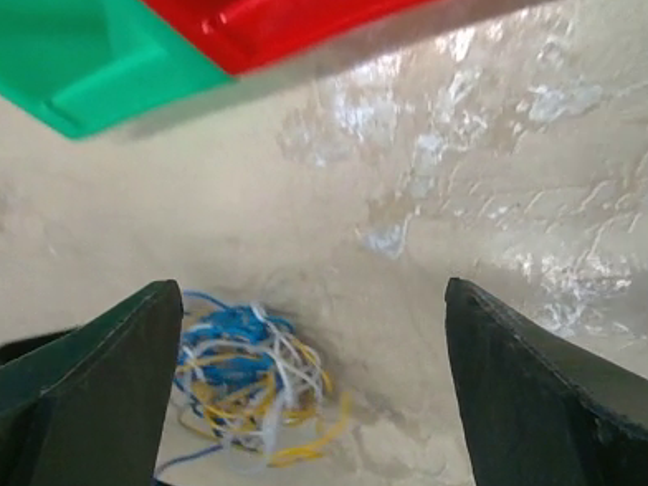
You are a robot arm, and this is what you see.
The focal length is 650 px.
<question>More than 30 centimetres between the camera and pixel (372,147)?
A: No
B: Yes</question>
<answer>A</answer>
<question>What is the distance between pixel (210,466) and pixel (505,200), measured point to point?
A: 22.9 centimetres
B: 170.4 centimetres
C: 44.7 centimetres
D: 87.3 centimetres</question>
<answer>A</answer>
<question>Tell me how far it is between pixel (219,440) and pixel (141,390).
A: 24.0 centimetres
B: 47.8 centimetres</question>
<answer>A</answer>
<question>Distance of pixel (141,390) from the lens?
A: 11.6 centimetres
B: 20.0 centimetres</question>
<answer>A</answer>
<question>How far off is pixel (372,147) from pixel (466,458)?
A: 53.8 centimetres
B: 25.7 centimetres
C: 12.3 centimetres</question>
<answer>C</answer>
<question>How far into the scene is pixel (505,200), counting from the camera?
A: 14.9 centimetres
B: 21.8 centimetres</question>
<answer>B</answer>
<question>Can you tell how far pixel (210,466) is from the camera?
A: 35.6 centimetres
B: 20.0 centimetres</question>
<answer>A</answer>
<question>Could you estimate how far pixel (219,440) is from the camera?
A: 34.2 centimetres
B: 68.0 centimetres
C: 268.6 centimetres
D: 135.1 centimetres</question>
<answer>A</answer>
